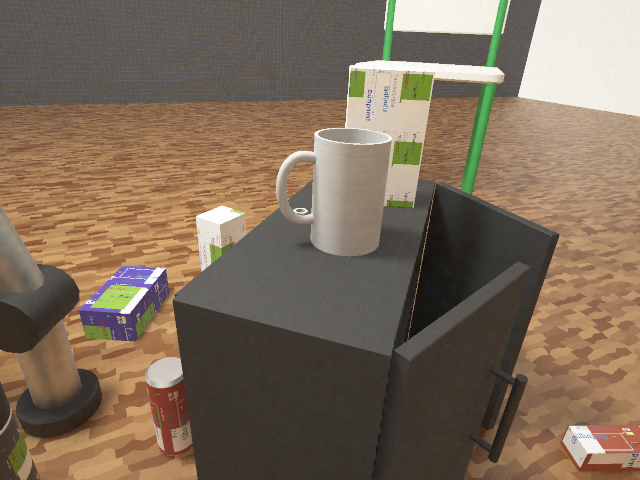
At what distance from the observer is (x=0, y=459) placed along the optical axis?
40.4 centimetres

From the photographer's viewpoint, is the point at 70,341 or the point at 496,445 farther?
the point at 70,341

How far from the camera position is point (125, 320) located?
728mm

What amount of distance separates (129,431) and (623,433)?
27.70 inches

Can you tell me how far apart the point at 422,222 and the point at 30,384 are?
56.5cm

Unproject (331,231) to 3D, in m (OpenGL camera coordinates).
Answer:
(0.011, 0.008, -0.387)

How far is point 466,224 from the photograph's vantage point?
57.7 cm

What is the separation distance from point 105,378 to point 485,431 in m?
0.611

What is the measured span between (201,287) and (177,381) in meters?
0.227

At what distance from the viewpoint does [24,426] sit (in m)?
0.559

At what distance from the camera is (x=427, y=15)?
4.769 feet

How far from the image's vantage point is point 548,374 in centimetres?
72.2

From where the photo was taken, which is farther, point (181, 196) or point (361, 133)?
point (181, 196)

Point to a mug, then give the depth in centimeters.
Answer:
[342,189], 36.5 centimeters

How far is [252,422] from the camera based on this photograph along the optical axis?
347 mm

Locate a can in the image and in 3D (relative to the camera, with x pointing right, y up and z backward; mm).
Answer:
(169, 406), at (-189, -209, -505)

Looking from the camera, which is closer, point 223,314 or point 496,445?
point 223,314

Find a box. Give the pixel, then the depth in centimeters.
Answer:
(396, 116), 46.9 centimeters

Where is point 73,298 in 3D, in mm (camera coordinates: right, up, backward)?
(-339, -80, -554)

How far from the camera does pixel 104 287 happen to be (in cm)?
78.9
